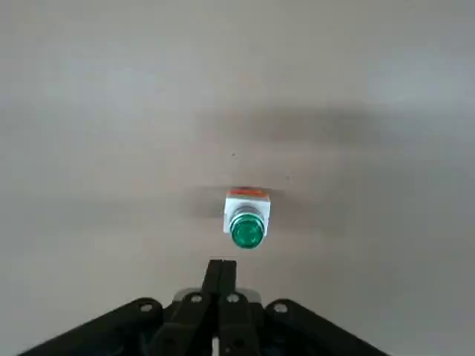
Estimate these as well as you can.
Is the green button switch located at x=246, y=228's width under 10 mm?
no
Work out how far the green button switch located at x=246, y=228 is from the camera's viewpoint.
208 mm
